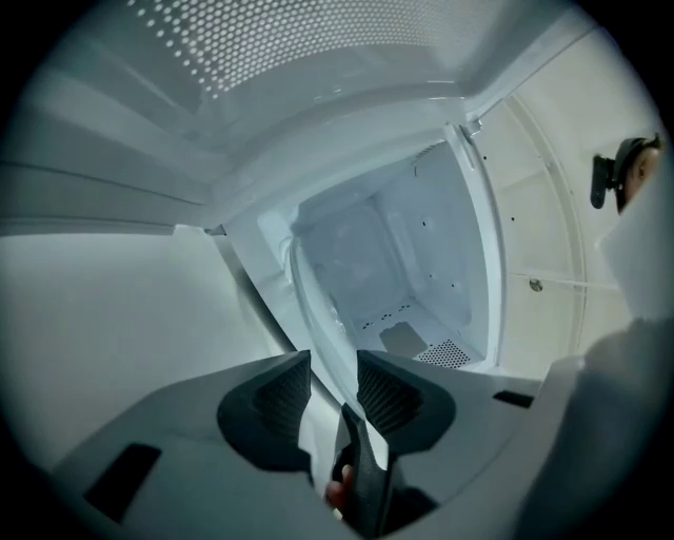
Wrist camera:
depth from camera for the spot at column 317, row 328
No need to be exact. Approximately 135 mm.
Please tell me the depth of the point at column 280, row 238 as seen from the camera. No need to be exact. Approximately 142 mm.
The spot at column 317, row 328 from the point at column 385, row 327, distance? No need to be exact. Approximately 262 mm.
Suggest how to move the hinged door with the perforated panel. swing it gently on its hinges
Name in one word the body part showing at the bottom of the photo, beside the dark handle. finger
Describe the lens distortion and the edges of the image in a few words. strong fisheye curvature with dark corners
